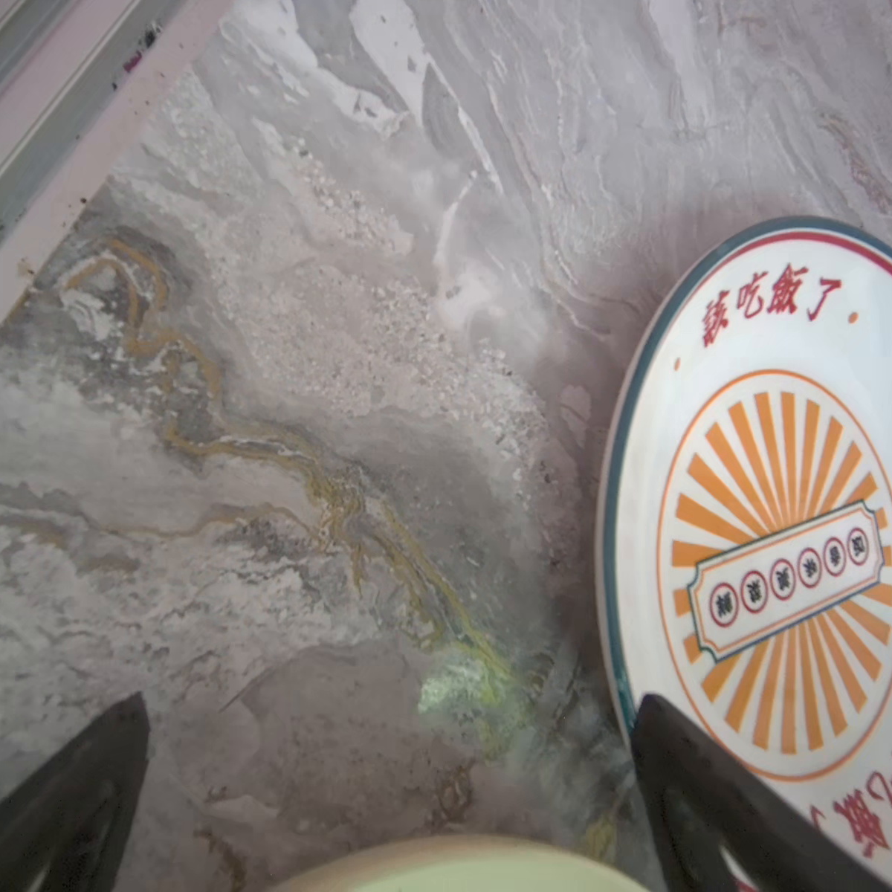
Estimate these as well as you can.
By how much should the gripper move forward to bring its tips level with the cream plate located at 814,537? 7.8 cm
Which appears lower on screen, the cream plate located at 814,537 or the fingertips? the fingertips
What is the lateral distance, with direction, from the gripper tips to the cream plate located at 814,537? 14.7 cm to the right
